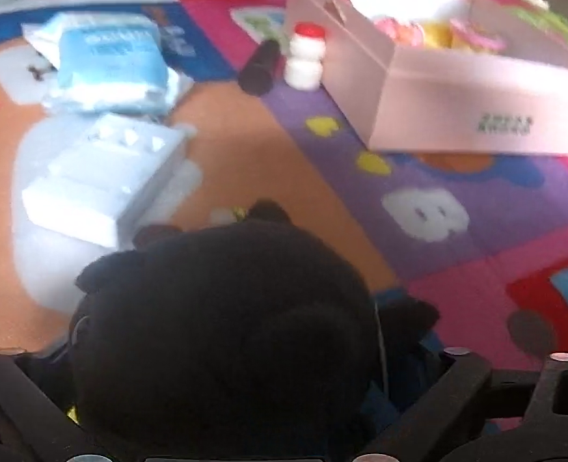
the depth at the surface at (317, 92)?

33.2 centimeters

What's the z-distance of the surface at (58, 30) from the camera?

26.5 centimeters

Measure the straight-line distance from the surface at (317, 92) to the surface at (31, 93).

19.8 centimeters

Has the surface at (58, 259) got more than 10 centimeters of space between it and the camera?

yes

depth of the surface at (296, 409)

11.1 centimeters

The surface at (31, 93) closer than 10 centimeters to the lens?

no

